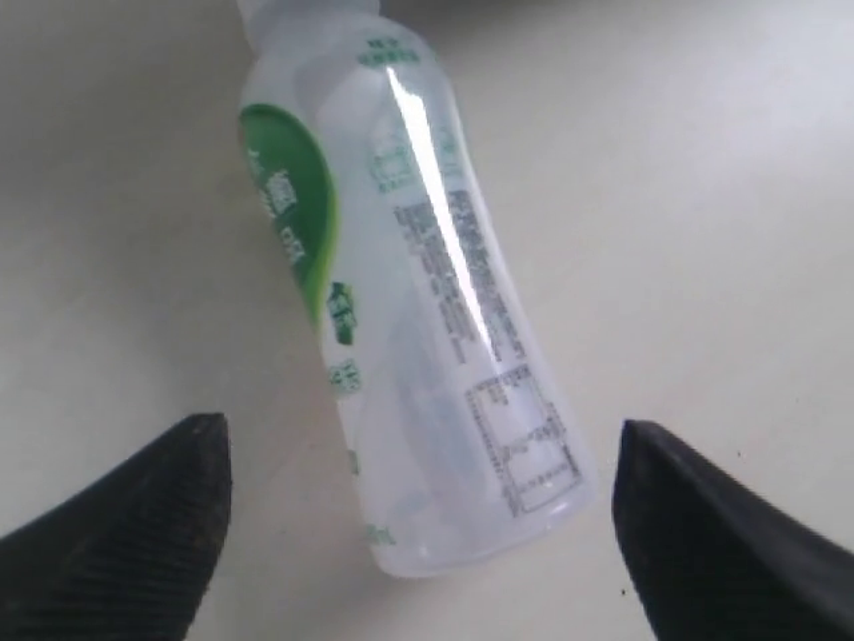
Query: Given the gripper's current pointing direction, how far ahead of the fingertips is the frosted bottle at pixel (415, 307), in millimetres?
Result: 46 mm forward.
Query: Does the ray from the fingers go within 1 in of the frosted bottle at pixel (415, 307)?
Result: Yes
